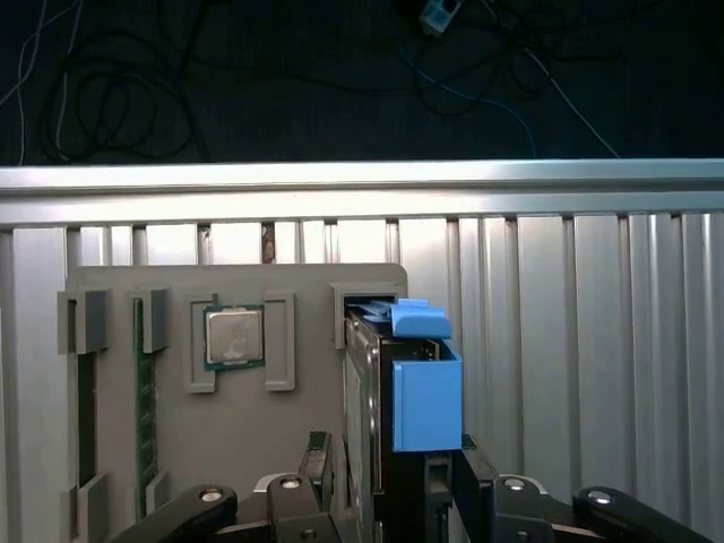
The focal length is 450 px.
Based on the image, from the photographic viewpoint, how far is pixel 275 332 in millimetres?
270

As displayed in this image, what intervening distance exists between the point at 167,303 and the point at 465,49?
1.124 meters

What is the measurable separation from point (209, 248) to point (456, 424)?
209 mm

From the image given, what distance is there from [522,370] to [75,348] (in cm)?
27.4

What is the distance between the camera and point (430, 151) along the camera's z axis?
1.127 metres

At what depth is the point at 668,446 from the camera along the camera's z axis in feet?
0.997

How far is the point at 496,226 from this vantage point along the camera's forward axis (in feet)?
0.975

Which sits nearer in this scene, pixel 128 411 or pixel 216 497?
pixel 216 497

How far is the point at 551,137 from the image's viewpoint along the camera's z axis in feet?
3.780

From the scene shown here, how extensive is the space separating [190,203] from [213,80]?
0.947 m

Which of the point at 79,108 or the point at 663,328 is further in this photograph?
the point at 79,108

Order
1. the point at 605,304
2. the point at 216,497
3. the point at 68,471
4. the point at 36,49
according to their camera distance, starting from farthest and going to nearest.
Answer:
the point at 36,49 → the point at 605,304 → the point at 68,471 → the point at 216,497

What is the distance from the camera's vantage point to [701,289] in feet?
1.009

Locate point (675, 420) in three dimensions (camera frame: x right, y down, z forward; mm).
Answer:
(216, 98, 305)

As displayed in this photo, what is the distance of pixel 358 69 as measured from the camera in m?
1.114

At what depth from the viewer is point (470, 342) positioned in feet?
0.966

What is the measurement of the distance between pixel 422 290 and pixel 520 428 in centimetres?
11.4

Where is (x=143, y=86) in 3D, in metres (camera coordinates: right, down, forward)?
(-0.532, -0.465, 1.077)

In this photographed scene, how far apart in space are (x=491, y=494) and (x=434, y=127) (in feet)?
3.680

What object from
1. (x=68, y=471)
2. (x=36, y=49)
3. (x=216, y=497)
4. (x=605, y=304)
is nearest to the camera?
(x=216, y=497)

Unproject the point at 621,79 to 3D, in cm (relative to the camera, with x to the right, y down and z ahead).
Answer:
(68.7, -52.4, 117.1)

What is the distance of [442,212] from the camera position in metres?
0.294
